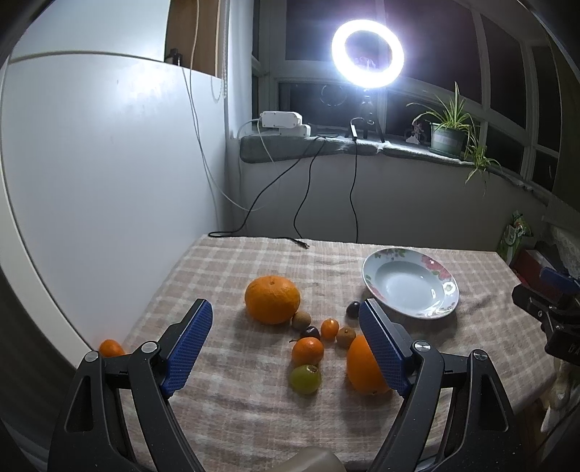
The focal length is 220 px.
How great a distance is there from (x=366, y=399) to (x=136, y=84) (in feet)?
1.713

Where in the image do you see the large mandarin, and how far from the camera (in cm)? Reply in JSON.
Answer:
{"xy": [272, 298], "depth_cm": 27.2}

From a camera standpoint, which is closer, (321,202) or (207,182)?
(207,182)

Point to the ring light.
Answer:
(368,53)

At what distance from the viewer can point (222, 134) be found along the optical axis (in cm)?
59.7

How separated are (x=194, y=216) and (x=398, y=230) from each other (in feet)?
2.151

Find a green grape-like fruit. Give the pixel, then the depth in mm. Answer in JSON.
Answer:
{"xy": [305, 378], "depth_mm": 201}

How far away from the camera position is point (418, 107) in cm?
106.7

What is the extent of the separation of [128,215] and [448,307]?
0.504 m

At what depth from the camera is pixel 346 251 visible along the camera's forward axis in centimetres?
44.8

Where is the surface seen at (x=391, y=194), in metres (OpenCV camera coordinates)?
(0.344, -0.154, 0.661)

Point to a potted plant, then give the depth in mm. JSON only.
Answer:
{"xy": [447, 135], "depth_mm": 571}

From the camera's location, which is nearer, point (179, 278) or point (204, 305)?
point (204, 305)

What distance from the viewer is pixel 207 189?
1.800 ft

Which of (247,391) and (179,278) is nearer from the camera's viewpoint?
(247,391)

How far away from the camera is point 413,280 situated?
352 millimetres

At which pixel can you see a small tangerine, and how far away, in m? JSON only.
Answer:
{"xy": [307, 351], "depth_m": 0.224}

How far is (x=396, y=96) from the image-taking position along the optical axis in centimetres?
106.6

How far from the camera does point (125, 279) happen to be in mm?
269

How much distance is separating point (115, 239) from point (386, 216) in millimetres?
743

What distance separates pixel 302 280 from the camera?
0.372m

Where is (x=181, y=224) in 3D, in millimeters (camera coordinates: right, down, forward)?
(-222, -37, 434)
